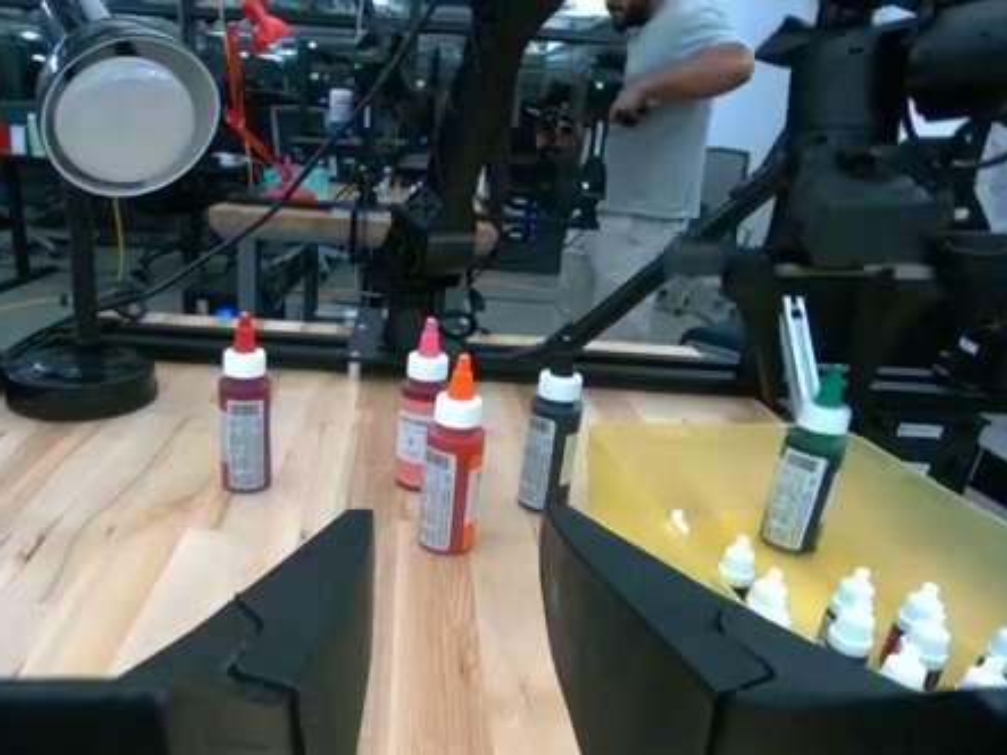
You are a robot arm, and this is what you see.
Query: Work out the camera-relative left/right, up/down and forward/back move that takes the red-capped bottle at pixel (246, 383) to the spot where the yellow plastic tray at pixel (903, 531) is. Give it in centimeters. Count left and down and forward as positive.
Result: -41.4, +9.3, -2.5
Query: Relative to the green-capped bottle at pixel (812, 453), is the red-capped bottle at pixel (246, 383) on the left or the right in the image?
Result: left
